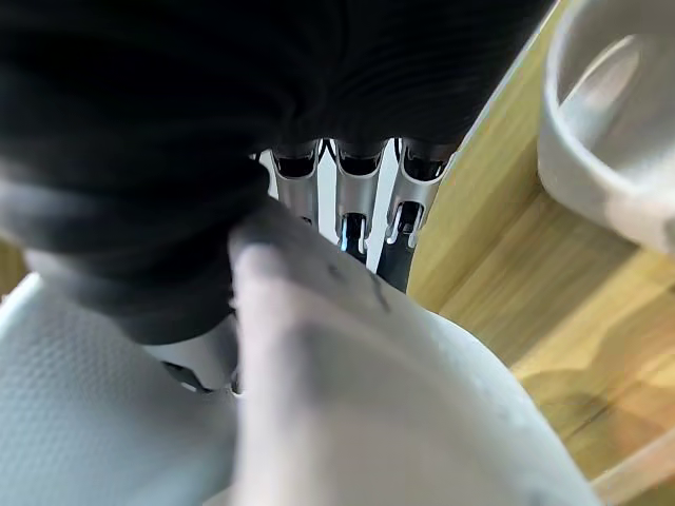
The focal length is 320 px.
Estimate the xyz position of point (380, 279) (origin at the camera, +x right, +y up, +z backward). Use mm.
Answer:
(14, -3, -83)

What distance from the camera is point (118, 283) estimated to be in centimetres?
6.0

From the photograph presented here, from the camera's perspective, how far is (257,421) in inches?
2.08

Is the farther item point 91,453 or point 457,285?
point 457,285

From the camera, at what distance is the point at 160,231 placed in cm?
5.8

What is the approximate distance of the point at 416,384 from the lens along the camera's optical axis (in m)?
0.06

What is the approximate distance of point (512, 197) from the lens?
0.29 metres

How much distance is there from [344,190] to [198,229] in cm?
7.2

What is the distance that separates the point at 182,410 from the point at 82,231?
53 mm

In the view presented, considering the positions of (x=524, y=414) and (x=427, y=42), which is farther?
(x=524, y=414)

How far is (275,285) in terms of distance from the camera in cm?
6.1

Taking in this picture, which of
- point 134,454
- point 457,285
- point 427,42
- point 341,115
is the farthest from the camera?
point 457,285

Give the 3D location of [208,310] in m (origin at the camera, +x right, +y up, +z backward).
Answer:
(-0.027, -0.010, -0.071)

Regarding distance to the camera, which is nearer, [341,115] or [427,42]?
[427,42]

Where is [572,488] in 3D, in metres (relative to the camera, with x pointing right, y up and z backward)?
(0.054, -0.049, -0.070)

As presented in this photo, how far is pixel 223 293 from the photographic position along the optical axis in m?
0.07

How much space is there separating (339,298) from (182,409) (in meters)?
0.05

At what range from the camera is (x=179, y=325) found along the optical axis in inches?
2.74

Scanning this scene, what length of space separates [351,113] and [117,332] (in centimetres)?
6.9

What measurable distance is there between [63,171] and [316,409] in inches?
2.03

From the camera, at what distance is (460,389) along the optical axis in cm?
6.7

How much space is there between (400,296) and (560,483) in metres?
0.05

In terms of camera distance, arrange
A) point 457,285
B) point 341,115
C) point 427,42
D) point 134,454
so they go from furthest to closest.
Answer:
point 457,285 > point 134,454 > point 341,115 > point 427,42
